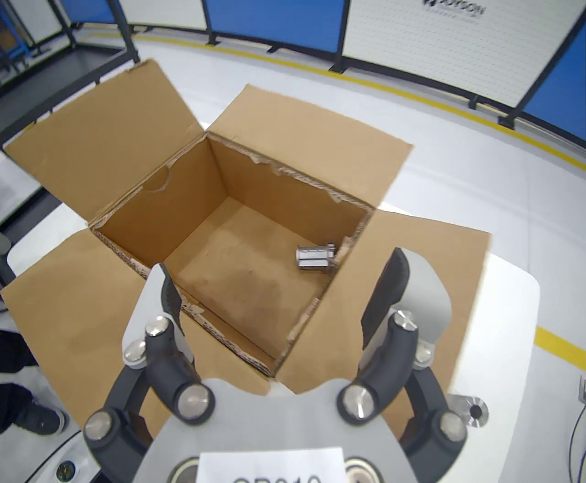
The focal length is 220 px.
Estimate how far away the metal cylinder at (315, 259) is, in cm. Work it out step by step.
Actual span: about 4.0 cm
Edge pixels: (315, 246), (315, 270)
Span in the image = 270 - 246 = 24 px
Depth = focal length * actual span / span in the image = 220 * 4.0 / 24 = 36.7 cm
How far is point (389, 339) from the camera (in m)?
0.072
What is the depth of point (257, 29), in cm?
208.5
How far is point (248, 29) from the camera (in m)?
2.129
